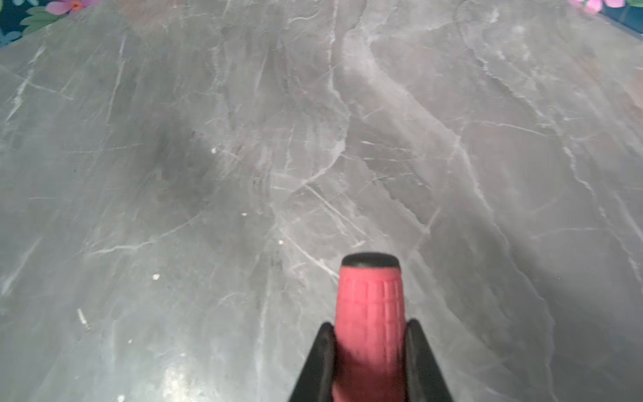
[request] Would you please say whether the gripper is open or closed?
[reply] The gripper is closed around an object.
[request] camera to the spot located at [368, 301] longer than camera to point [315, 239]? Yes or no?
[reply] no
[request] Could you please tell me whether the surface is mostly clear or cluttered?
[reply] Mostly clear
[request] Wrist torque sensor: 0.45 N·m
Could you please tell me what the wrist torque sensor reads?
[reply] The wrist torque sensor reads 0.45 N·m.
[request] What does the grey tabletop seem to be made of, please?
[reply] Marble or a marble-look material
